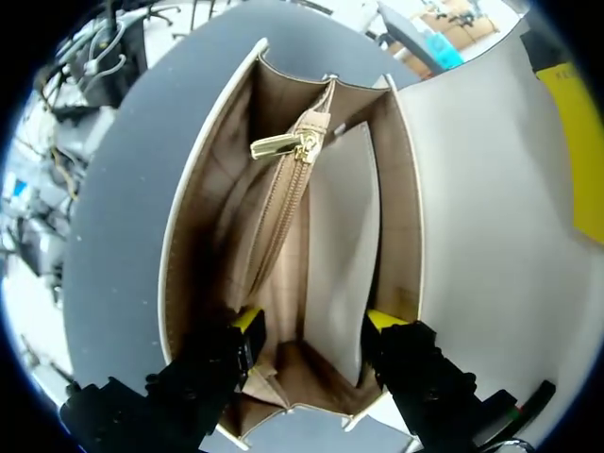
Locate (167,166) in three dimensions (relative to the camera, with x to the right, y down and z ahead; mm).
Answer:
(-135, -64, 144)

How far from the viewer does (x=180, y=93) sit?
14.6cm

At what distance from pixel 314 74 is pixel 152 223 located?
0.938 feet

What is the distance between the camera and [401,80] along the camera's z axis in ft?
1.122

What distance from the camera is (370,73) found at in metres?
0.289

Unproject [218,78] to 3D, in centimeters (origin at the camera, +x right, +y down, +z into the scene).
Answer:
(-11.2, -18.7, 16.6)

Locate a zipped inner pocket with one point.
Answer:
[282,218]

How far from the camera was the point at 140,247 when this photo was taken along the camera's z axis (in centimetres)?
12.8

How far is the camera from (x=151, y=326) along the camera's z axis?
0.124m

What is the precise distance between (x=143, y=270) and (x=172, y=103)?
17.5 cm

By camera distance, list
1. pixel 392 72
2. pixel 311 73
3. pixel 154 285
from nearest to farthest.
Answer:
pixel 154 285
pixel 311 73
pixel 392 72

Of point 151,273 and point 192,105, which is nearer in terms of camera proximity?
point 151,273

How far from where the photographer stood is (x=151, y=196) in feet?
0.446

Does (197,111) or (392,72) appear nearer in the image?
(197,111)

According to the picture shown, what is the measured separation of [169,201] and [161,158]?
0.151ft

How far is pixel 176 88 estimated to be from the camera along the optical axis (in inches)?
5.65

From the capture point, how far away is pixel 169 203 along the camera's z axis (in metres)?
0.144

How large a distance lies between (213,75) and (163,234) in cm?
19.5
